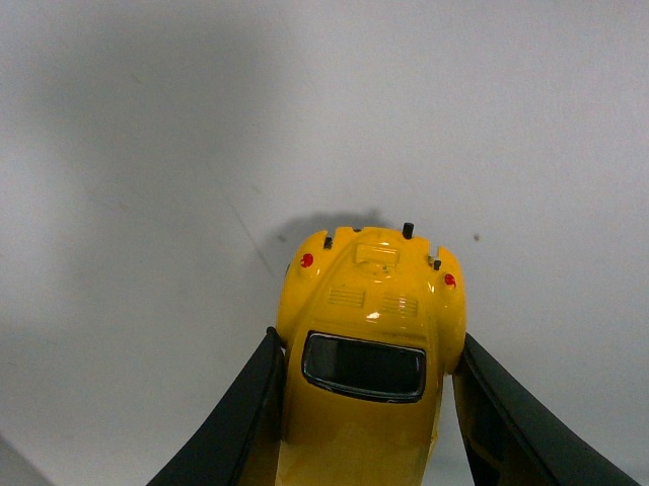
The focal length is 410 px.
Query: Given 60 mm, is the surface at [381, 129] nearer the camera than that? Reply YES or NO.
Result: NO
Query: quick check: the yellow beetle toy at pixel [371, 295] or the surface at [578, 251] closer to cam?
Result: Closer: the yellow beetle toy at pixel [371, 295]
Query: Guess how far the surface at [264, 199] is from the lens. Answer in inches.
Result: Roughly 4.7 in.
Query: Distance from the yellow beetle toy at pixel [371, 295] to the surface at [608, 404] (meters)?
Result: approx 0.104 m
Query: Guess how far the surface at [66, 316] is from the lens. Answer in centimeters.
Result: Its depth is about 15.0 cm.
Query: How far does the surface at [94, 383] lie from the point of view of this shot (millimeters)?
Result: It's roughly 165 mm from the lens.
